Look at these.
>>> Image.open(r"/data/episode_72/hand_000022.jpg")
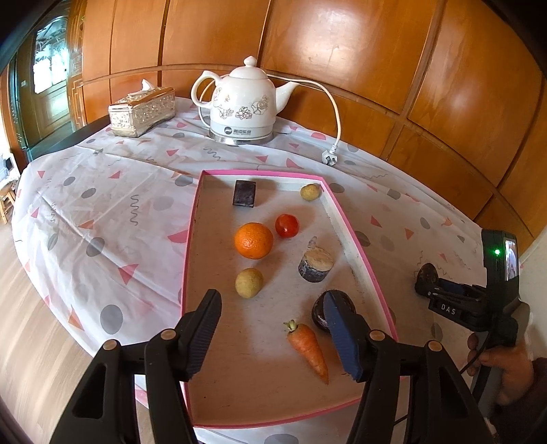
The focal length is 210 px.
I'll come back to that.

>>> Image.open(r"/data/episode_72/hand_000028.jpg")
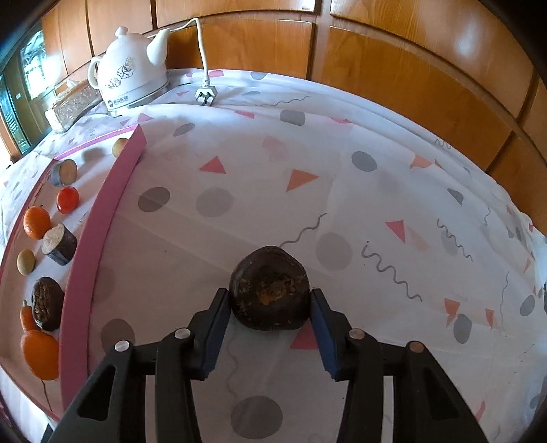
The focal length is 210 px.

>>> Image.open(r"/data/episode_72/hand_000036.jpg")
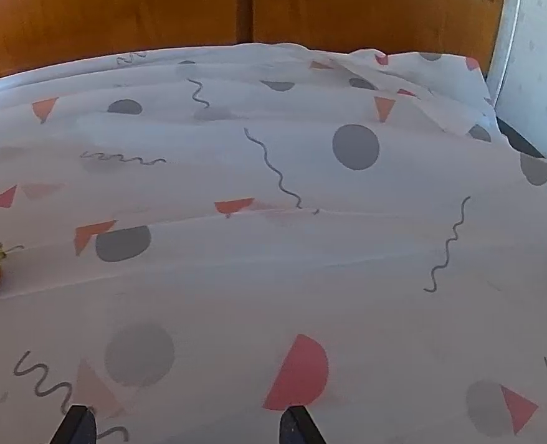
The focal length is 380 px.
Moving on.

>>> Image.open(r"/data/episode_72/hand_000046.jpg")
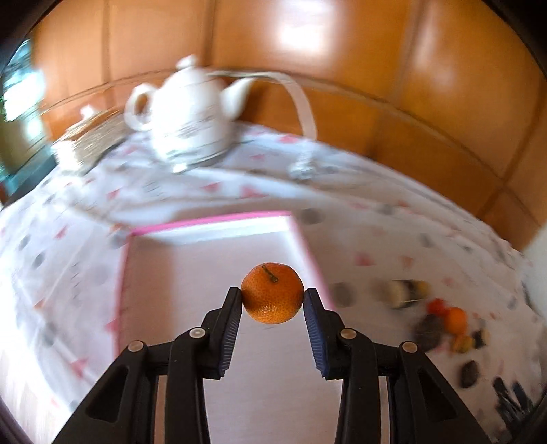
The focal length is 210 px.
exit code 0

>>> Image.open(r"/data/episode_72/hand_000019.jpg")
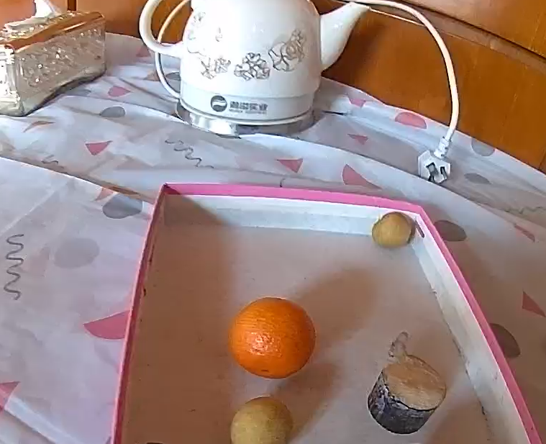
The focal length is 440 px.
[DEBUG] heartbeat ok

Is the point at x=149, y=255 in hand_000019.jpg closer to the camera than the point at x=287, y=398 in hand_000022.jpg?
Nope.
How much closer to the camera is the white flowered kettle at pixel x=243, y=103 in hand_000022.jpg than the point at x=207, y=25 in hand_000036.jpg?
6.4 cm.
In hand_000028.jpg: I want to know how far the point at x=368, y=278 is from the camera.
14.3 cm.
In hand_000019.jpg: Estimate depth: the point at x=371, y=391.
21.0 cm.
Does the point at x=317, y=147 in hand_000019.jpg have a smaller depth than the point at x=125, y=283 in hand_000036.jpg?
Nope.
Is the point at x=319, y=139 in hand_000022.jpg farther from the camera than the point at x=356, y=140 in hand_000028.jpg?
Yep.
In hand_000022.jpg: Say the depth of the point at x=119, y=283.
17.7 cm.
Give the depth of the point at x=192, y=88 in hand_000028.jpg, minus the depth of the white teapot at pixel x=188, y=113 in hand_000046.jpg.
5.1 cm.
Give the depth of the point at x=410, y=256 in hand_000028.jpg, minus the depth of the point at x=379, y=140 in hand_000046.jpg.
-20.5 cm.
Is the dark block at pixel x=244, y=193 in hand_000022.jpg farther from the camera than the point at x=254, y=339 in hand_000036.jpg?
Yep.
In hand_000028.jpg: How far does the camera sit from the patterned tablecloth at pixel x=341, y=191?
18.5 cm.
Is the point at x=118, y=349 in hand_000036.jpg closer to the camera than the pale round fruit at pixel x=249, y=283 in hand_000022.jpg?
Yep.
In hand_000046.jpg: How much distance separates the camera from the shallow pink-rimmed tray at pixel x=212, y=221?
22.9 cm.
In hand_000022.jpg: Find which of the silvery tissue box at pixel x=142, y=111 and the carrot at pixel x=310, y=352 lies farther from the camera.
The silvery tissue box.
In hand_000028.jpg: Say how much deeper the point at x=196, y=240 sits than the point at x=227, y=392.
5.1 cm.
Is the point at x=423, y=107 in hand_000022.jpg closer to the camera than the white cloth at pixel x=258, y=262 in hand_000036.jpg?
Nope.
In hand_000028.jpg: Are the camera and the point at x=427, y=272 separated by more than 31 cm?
Nope.
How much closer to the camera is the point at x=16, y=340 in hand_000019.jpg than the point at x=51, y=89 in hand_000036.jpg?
14.1 cm.
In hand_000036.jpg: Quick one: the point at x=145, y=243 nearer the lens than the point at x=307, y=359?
Nope.
